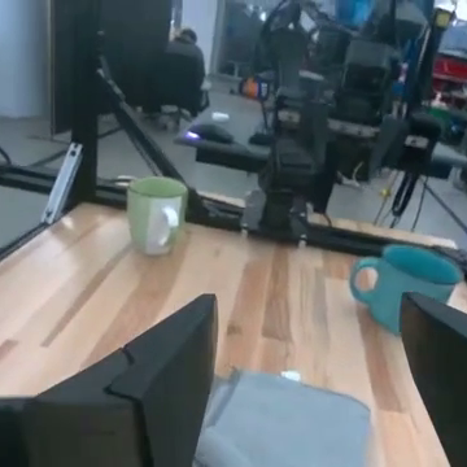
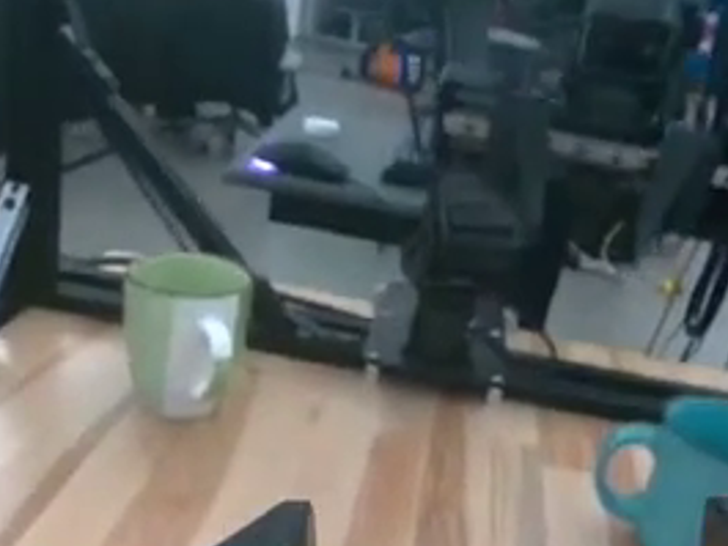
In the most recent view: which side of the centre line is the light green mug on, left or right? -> left
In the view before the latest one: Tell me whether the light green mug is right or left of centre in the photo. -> left
